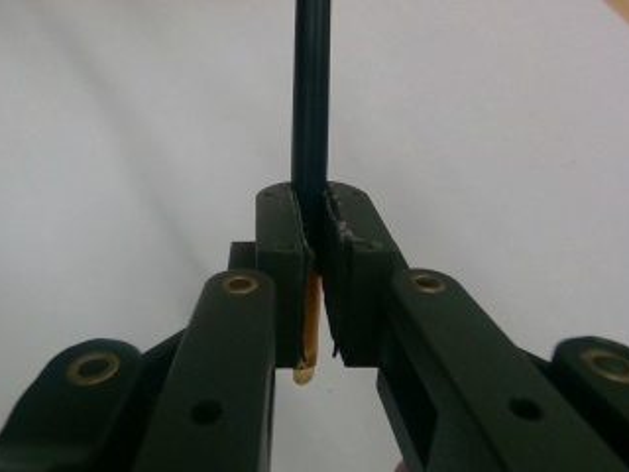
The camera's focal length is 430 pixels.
What's the range from the camera to the spot at pixel (309,109), in m? Leave out the unit. Answer: 0.087
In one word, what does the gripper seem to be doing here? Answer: Grasping
What's the camera depth reading for pixel (498,368), in m? Leave out the unit. Answer: 0.058
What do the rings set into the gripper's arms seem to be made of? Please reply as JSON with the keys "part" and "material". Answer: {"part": "rings", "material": "brass-coloured metal"}
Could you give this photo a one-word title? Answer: Grip
